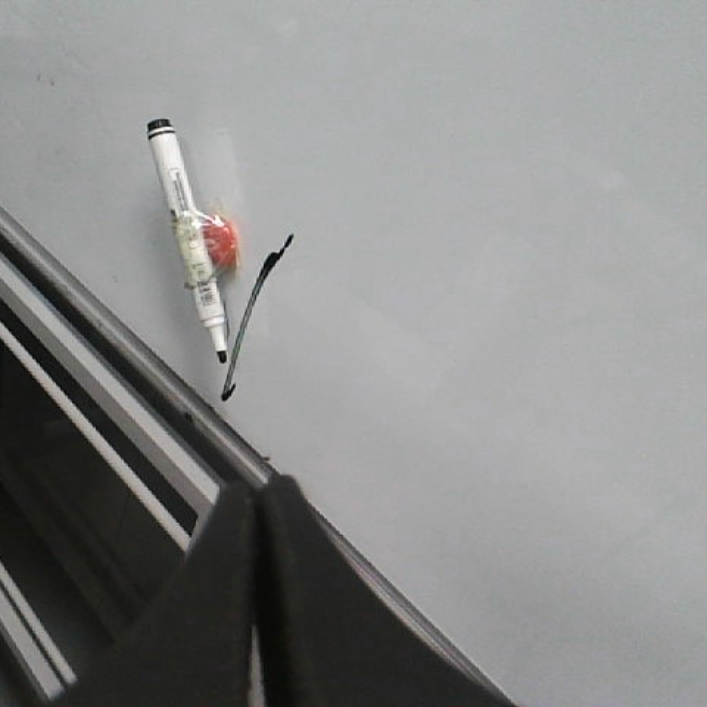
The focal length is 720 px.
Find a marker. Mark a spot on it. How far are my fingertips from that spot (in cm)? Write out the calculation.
Where the fingertips would meet: pixel (266, 534), depth ≈ 11.7 cm
Marker: pixel (189, 229), depth ≈ 38.4 cm
Ahead = object depth − fingertip depth = 38.4 − 11.7 = 26.7 cm
Right of the fingertips ≈ -4.0 cm
Down from the fingertips ≈ -9.0 cm
Straight-line distance = √(ahead² + right² + down²) = √(26.7² + (-4.0)² + (-9.0)²) = 28.5 cm
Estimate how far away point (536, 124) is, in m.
0.267
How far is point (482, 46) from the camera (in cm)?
27.6
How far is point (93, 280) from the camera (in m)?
0.502
